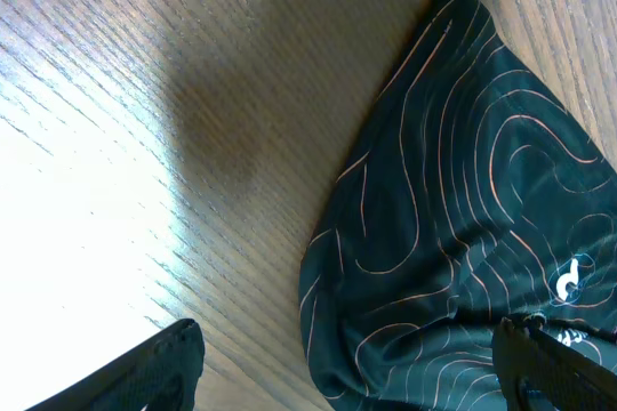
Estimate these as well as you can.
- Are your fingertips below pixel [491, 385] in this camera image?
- no
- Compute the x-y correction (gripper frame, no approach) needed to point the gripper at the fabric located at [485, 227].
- right: 7.9 cm; down: 3.4 cm
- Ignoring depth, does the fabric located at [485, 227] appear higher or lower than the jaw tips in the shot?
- higher
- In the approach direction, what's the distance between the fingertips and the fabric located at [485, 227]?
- about 11.7 cm
